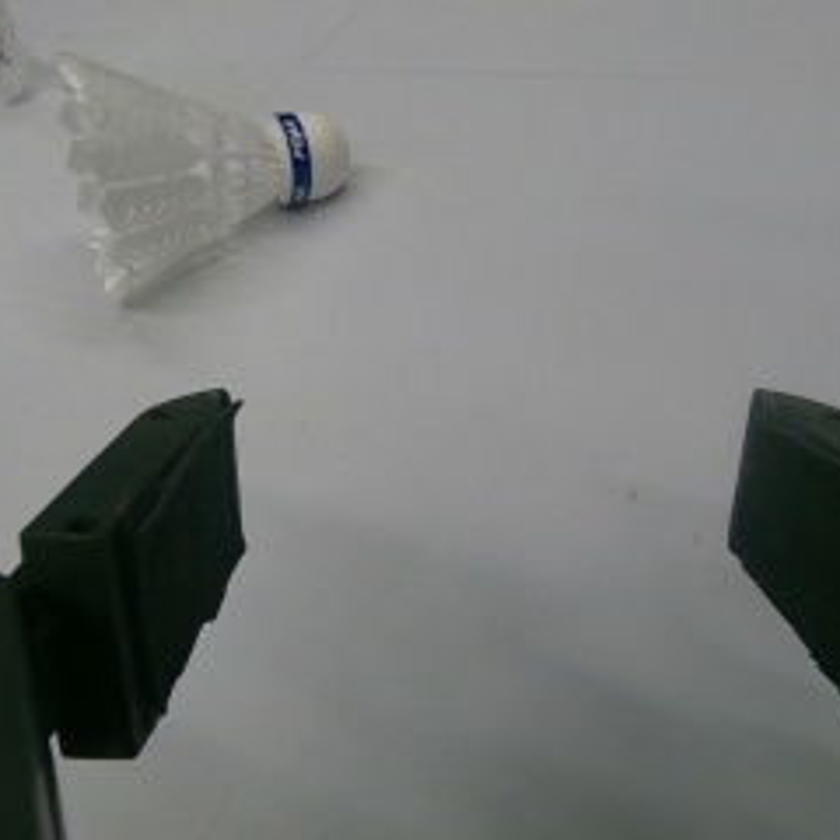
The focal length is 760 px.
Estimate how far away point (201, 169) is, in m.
0.200
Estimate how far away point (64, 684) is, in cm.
6.8
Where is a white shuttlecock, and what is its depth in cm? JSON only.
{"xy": [183, 166], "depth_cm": 19.6}
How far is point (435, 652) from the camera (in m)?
0.129
